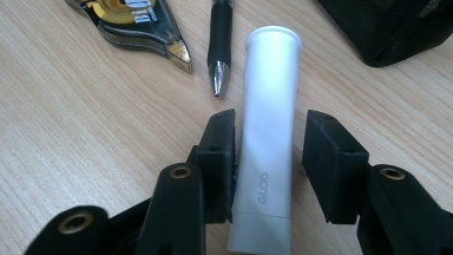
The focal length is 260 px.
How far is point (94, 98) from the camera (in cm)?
12.1
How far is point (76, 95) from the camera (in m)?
0.121
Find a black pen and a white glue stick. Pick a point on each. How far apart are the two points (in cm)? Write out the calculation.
Black pen: at (221, 32), depth ≈ 13.0 cm
White glue stick: at (267, 125), depth ≈ 9.0 cm
Difference across the image ≈ 5.0 cm
Depth difference = 13.0 - 9.0 = 4.0 cm
Total distance = sqrt(difference across the image^2 + depth difference^2) = sqrt(5.0^2 + 4.0^2) = 6.4 cm
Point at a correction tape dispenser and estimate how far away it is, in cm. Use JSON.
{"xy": [122, 8], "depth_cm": 12.7}
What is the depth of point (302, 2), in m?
0.155
